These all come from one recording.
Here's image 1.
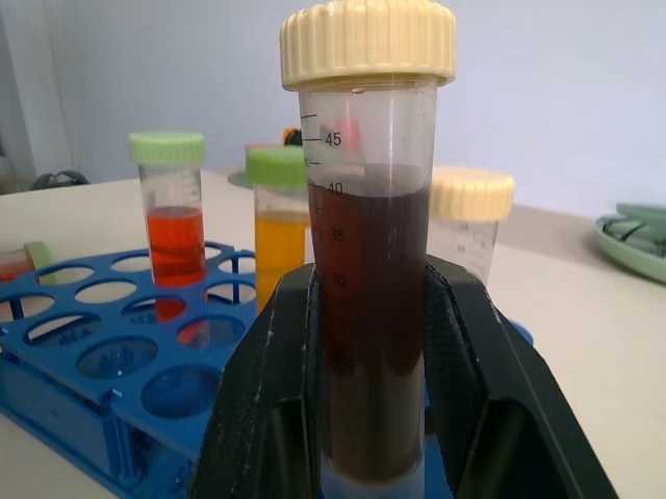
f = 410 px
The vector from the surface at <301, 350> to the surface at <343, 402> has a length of 3.2 cm.
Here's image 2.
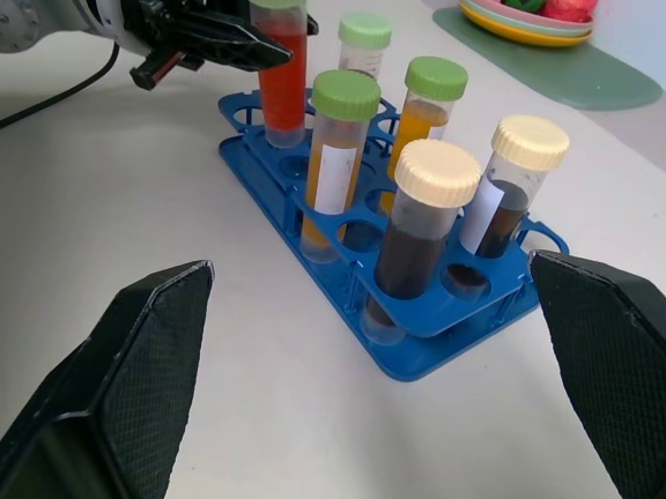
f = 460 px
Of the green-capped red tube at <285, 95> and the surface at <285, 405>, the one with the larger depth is the green-capped red tube at <285, 95>.
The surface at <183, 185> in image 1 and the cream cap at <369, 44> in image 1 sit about 15.1 cm from each other.
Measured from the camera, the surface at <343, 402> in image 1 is 8.9 cm away.
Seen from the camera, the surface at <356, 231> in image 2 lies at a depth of 26.9 cm.
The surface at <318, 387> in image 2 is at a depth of 23.4 cm.
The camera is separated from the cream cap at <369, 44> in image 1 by 6.4 cm.
